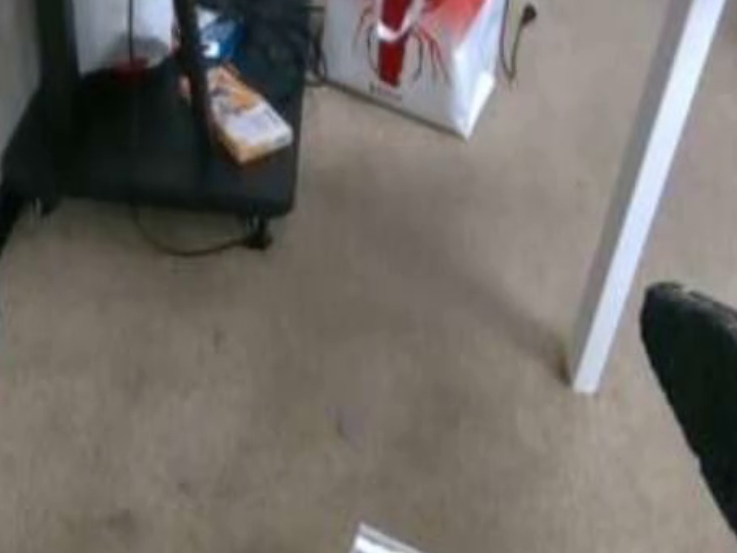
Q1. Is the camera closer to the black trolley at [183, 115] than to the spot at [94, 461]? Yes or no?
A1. no

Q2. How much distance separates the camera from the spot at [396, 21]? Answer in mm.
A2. Approximately 1314 millimeters.

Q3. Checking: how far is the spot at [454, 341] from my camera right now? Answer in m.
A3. Roughly 1.051 meters.

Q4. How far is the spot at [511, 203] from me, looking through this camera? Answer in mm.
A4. 1274 millimeters.

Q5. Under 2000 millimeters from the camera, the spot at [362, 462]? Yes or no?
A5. yes

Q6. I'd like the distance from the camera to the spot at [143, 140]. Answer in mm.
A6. Looks like 1114 millimeters.

